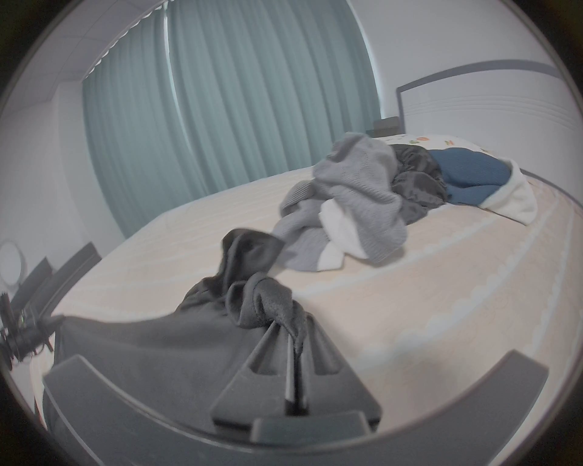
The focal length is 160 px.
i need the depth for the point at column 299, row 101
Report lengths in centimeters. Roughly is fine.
103 centimeters.
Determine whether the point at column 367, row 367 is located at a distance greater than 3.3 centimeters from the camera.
Yes.
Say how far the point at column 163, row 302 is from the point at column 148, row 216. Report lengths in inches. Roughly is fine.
78 inches.
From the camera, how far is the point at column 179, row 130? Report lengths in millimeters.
1064 millimeters.
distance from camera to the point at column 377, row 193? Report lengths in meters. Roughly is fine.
0.14 meters.
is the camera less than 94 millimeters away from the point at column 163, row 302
No.
